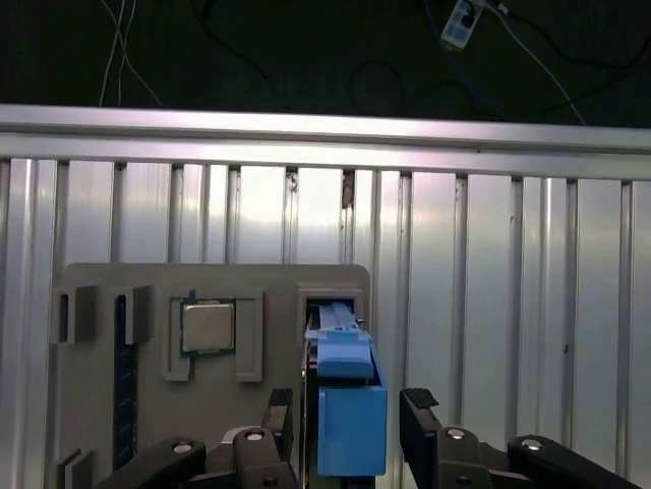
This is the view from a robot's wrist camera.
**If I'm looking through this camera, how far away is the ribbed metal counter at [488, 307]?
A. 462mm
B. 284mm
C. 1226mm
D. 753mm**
B. 284mm

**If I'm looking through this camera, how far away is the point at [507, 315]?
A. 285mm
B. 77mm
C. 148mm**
A. 285mm

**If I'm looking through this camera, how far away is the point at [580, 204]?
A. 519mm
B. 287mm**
B. 287mm

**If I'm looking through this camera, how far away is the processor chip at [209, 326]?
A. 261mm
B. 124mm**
A. 261mm

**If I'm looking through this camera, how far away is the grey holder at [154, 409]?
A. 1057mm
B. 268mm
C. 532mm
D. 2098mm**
B. 268mm

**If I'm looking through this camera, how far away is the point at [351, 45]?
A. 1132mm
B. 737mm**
A. 1132mm

